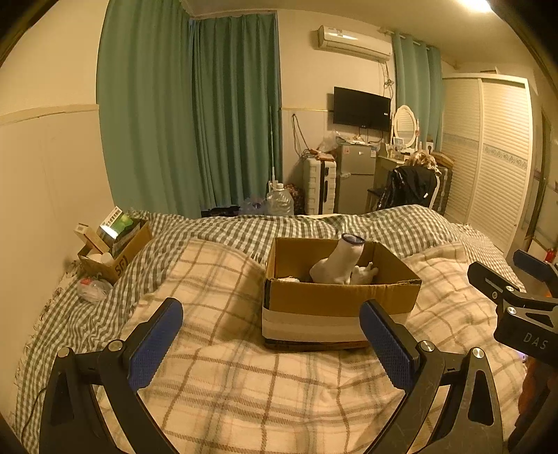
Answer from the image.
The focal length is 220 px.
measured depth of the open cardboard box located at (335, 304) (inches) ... 9.4
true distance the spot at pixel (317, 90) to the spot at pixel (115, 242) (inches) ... 92.2
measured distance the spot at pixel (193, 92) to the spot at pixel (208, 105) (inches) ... 9.6
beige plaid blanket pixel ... (244, 384)
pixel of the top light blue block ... no top light blue block visible
